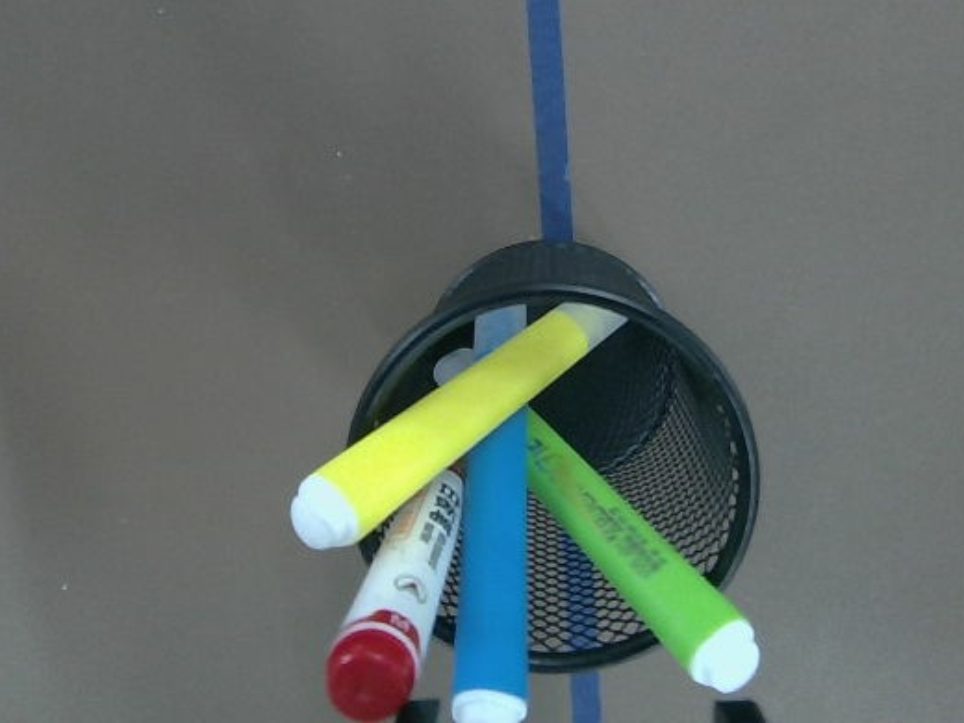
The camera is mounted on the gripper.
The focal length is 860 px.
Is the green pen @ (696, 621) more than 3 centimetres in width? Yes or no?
No.
